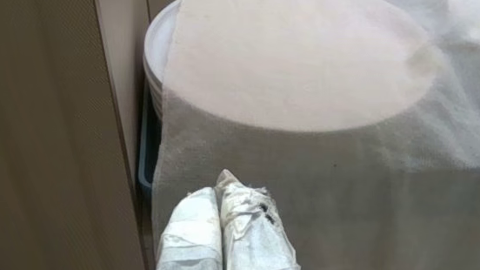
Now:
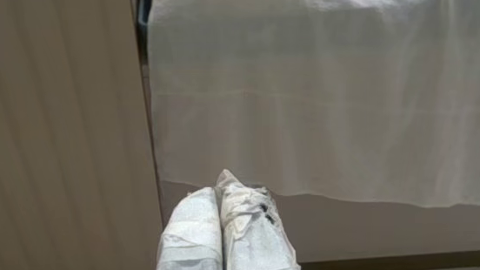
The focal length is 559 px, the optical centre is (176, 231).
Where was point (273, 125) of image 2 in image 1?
out of view
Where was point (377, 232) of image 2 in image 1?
out of view
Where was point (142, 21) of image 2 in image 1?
[143, 179]
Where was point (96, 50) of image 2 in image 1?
[75, 225]
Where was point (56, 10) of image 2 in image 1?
[13, 177]
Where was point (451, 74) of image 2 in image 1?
out of view
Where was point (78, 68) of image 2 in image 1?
[51, 244]
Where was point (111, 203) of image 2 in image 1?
out of view
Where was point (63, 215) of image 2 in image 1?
out of view
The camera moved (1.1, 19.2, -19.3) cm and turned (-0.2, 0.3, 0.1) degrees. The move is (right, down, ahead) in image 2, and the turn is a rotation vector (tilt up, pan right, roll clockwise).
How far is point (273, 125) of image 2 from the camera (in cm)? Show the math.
In image 1: out of view, so can't triangulate
Depth by eye ≈ 68.8 cm
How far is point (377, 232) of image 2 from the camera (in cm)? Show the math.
In image 1: out of view, so can't triangulate
Depth by eye ≈ 84.1 cm
